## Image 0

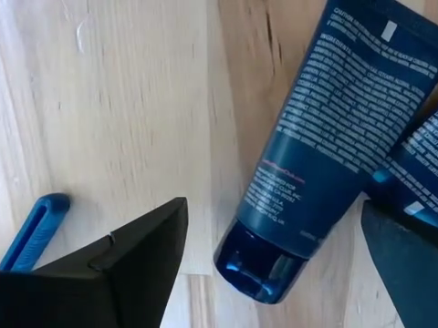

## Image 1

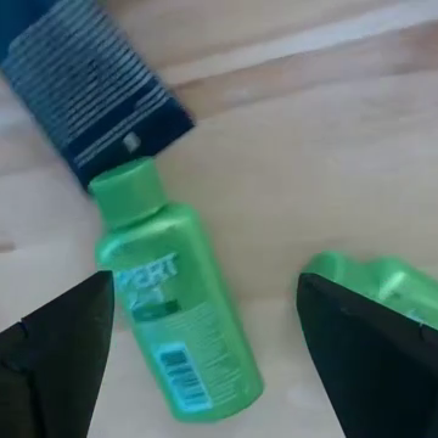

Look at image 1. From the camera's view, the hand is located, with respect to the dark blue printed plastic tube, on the right.
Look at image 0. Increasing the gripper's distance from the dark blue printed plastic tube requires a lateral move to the left.
